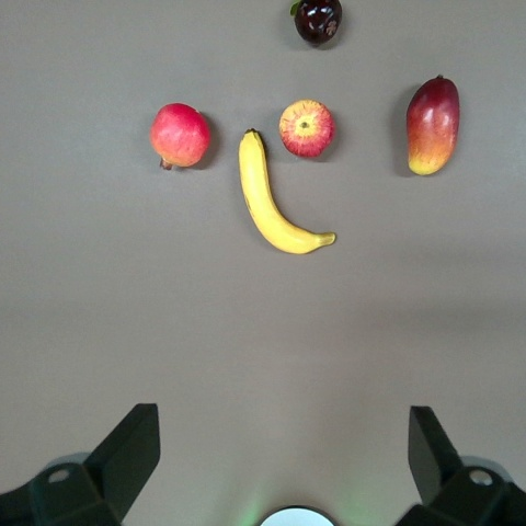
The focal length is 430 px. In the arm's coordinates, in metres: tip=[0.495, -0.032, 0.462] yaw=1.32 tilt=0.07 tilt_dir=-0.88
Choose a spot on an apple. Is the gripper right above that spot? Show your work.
Apple: pixel (307, 127)
Going straight down, the gripper lands at: (316, 263)
Gap right in the picture: about -0.007 m
Gap up in the picture: about 0.182 m
Picture right, in the arm's axes = (cos(yaw), sin(yaw)) = (cos(1.32), sin(1.32)) = (0.248, 0.969)
Picture up, in the arm's axes = (-sin(yaw), cos(yaw)) = (-0.969, 0.248)
Move = gap right * picture right + gap up * picture up = -0.007 * (0.248, 0.969) + 0.182 * (-0.969, 0.248) = (-0.178, 0.038) m
Goal = tip + move = (0.495, -0.032) + (-0.178, 0.038) = (0.317, 0.006) m
Length of the move = sqrt((-0.178)^2 + 0.038^2) = 0.182 m
Lined up (within 0.02 m)? 0.182 >= 0.02, so no
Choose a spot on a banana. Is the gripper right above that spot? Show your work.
Banana: pixel (266, 197)
Going straight down, the gripper lands at: (316, 263)
Gap right in the picture: about -0.066 m
Gap up in the picture: about 0.097 m
Picture right, in the arm's axes = (cos(yaw), sin(yaw)) = (cos(1.32), sin(1.32)) = (0.248, 0.969)
Picture up, in the arm's axes = (-sin(yaw), cos(yaw)) = (-0.969, 0.248)
Move = gap right * picture right + gap up * picture up = -0.066 * (0.248, 0.969) + 0.097 * (-0.969, 0.248) = (-0.110, -0.040) m
Goal = tip + move = (0.495, -0.032) + (-0.110, -0.040) = (0.385, -0.072) m
Length of the move = sqrt((-0.110)^2 + (-0.040)^2) = 0.117 m
Lined up (within 0.02 m)? 0.117 >= 0.02, so no
